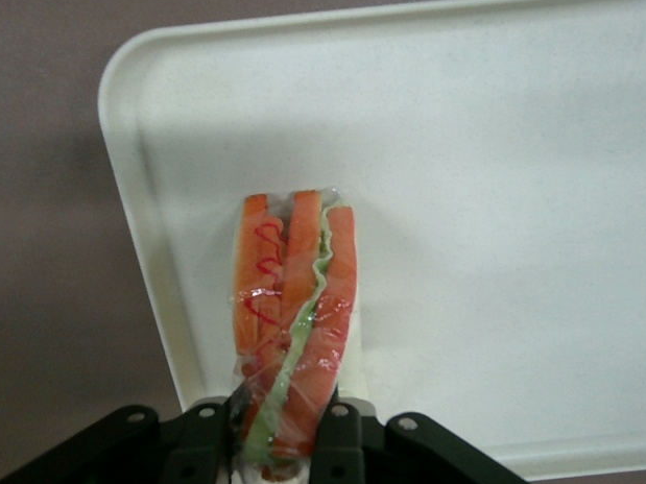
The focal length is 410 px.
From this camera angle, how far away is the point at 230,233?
0.197 metres

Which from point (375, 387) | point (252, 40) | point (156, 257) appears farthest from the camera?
point (375, 387)

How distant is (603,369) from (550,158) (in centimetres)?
13.6

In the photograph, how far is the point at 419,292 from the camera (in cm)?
21.2

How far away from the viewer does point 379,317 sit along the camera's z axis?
8.51 inches

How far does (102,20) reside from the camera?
167 millimetres

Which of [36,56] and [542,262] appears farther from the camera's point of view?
[542,262]

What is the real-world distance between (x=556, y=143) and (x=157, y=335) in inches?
8.76

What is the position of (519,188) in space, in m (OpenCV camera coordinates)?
(0.094, -0.026, 0.194)

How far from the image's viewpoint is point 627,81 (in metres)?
0.178

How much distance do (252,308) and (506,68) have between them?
14.7 cm

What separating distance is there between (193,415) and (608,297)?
0.716 feet

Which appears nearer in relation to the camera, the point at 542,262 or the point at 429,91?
the point at 429,91

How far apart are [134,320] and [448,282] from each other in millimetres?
168

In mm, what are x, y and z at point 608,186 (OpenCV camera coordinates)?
(139, -27, 195)

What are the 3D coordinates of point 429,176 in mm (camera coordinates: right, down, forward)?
(50, -31, 191)

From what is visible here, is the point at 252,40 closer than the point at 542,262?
Yes

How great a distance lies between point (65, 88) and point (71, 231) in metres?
0.066

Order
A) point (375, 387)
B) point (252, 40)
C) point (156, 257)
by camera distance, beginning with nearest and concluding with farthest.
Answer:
1. point (252, 40)
2. point (156, 257)
3. point (375, 387)

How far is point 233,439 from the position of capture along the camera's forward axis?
4.13 inches

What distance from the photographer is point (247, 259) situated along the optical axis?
0.155 metres

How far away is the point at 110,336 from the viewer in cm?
21.8

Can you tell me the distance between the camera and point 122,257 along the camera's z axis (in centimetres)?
20.2
